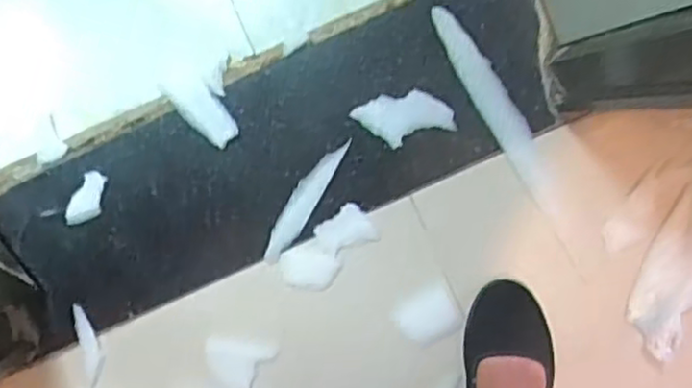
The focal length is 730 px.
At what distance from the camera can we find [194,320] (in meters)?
0.749

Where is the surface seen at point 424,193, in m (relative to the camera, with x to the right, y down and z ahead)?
(0.080, 0.000, 0.743)

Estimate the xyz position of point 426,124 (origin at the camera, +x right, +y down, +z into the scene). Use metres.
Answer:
(0.081, -0.070, 0.730)

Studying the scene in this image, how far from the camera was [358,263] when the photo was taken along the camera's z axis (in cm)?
74.6

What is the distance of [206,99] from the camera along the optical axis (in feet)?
2.380

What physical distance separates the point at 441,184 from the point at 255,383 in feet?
0.925

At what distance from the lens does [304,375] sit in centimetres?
75.5

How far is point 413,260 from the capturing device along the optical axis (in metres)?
0.750

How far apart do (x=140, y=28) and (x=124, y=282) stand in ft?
0.849

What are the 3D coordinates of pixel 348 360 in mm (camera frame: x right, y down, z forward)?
(3, 174, 756)

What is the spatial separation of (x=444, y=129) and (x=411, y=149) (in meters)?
0.039

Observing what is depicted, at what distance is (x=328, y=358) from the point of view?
29.74 inches

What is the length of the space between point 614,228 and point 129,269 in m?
0.499

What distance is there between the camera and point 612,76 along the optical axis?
687 millimetres

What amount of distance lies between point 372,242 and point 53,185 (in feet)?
1.071

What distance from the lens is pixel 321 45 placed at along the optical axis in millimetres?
729

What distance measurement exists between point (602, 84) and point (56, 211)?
1.813 feet

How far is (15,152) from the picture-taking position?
0.721 m
